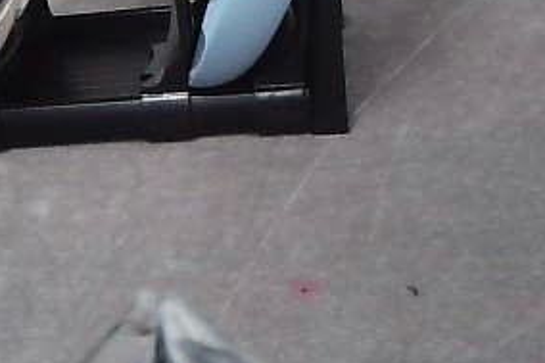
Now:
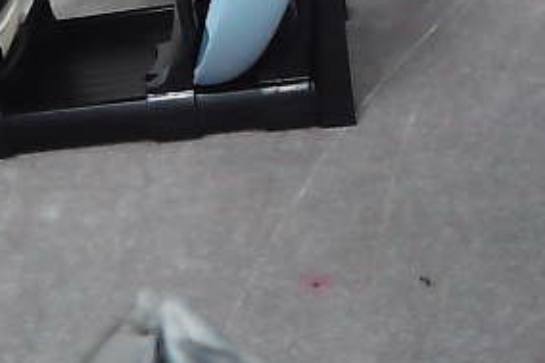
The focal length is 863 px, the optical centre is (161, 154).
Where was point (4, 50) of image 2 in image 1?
[0, 45]
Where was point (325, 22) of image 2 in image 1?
[322, 29]
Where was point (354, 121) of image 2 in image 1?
[346, 129]
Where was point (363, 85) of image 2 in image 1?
[357, 94]
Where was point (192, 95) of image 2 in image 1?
[187, 96]
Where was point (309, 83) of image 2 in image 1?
[304, 90]
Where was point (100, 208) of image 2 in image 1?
[91, 206]
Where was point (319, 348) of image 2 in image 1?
[306, 353]
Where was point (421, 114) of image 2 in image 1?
[413, 124]
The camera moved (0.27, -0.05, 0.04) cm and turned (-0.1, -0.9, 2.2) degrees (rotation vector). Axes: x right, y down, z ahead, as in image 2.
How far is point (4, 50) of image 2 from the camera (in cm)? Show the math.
Same point in image 1: (0, 45)
Lens distortion: small
Without the rotation = (0, 45) rotated by (0.1, 0.9, -2.2) degrees = (10, 50)
Disparity in x = 10 − 4 = 6 px, too small to triangulate
Estimated depth ≈ 43.6 cm
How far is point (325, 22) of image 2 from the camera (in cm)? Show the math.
Same point in image 1: (322, 29)
Lens distortion: small
Without the rotation = (322, 29) rotated by (0.1, 0.9, -2.2) degrees = (331, 21)
Disparity in x = 331 − 325 = 6 px, too small to triangulate
Estimated depth ≈ 37.3 cm
